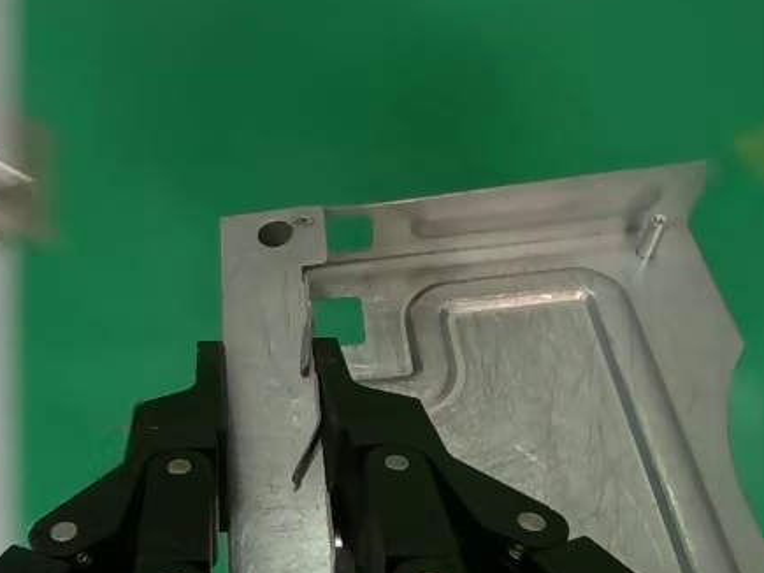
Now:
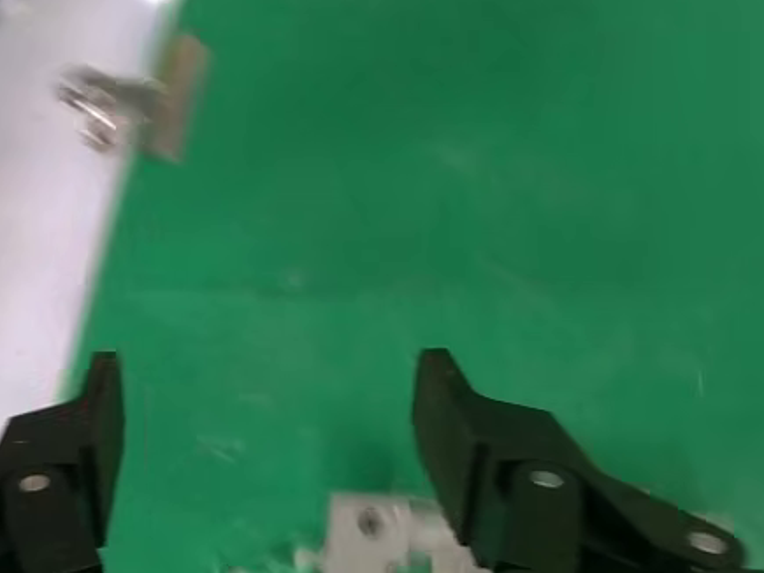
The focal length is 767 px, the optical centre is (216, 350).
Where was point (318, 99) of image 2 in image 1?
[173, 157]
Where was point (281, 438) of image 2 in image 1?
hidden
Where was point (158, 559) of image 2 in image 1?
out of view
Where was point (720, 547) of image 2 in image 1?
on the gripper
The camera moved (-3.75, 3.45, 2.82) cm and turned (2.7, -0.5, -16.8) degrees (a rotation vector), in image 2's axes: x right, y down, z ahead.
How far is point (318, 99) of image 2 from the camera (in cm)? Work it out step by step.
Same point in image 1: (173, 157)
Lens distortion: small
Without the rotation = (173, 157) rotated by (-2.7, 0.5, 16.8) degrees = (232, 191)
Parallax in y = 191 − 99 = 92 px
Pixels from centre = 191 − 350 = -159 px
Depth = (focal length × move down − pixels from centre × move ahead) / parallax = (767 × 3.45 − (-159) × 2.82) / 92 = (2646.15 − (-448.38)) / 92 = 3094.53 / 92 = 33.6 cm
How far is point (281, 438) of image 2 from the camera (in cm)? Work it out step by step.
Same point in image 1: hidden, so can't triangulate
Estimated depth ≈ 27.1 cm
